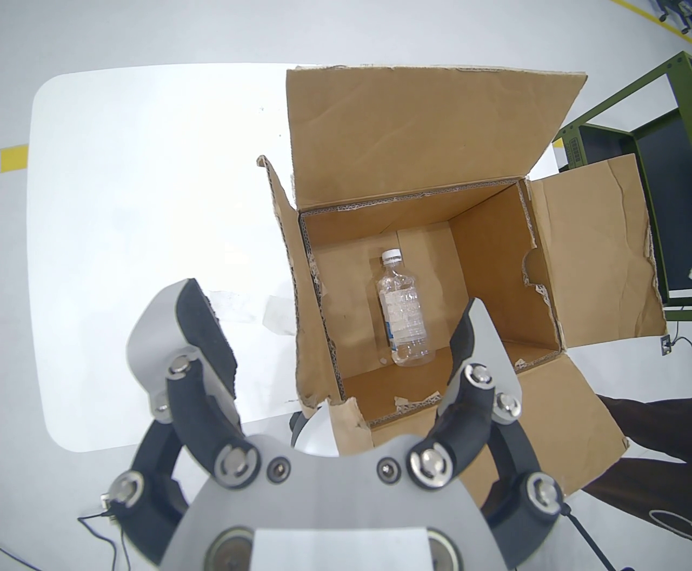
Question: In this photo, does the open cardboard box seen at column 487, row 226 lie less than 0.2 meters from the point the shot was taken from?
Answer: no

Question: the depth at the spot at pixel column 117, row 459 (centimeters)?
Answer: Maybe 35.0 centimeters.

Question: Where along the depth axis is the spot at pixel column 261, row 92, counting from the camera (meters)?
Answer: Somewhere near 0.430 meters.

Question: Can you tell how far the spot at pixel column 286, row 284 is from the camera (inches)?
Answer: The depth is 16.4 inches.

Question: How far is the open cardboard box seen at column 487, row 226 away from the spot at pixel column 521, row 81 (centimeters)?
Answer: Estimated: 21.9 centimeters.

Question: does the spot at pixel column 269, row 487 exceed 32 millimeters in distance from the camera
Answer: yes

